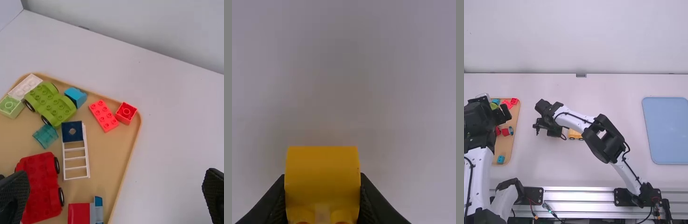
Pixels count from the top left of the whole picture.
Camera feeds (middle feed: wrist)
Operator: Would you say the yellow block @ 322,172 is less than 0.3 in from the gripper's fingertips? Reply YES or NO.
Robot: NO
